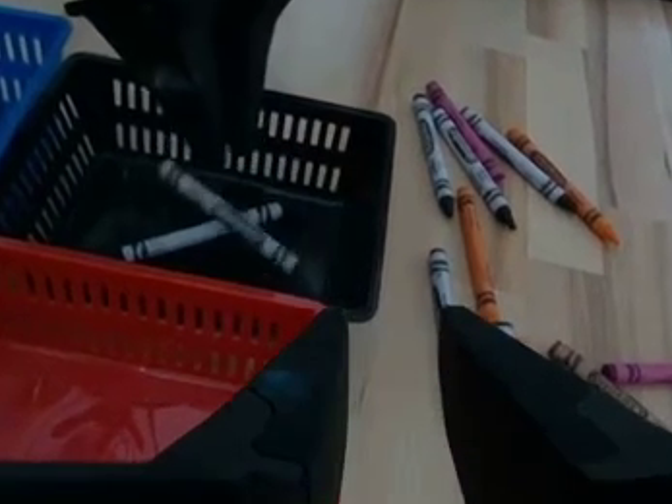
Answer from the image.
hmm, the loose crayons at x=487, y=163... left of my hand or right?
right
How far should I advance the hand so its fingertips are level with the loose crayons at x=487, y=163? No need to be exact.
The loose crayons at x=487, y=163 is 10 in ahead.
